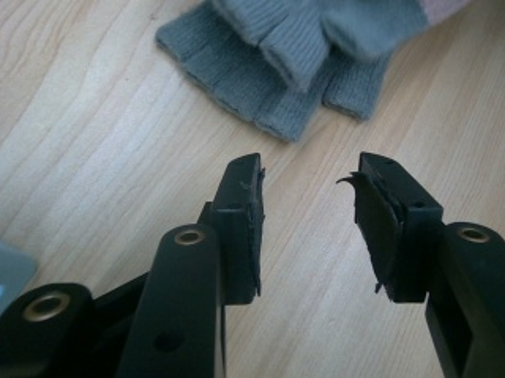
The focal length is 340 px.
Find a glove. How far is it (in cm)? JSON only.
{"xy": [224, 65], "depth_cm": 17.6}
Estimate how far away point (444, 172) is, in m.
0.197
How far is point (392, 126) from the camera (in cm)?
19.8
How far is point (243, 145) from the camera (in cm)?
17.4
